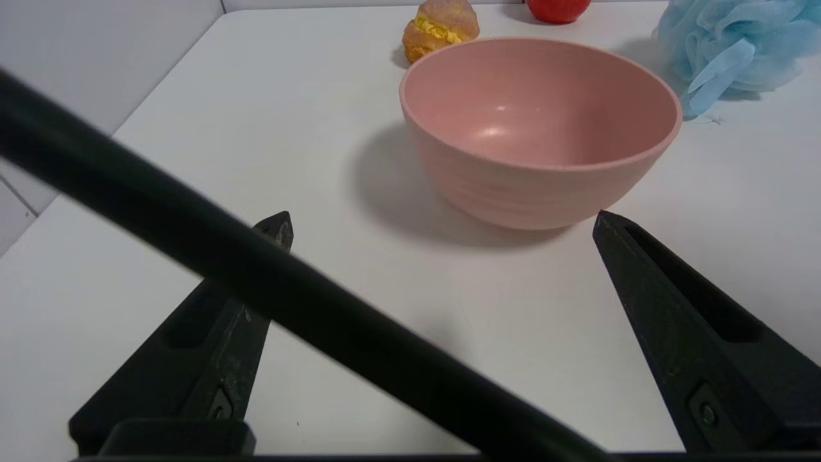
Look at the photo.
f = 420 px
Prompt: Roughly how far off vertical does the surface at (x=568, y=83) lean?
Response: 10 deg.

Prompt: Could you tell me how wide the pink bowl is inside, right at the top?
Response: 13.8 cm.

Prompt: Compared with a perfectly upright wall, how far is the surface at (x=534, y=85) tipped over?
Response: 14 deg.

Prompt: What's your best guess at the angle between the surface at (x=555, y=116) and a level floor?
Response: 59 deg.

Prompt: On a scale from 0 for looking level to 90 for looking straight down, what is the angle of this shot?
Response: 46 deg.

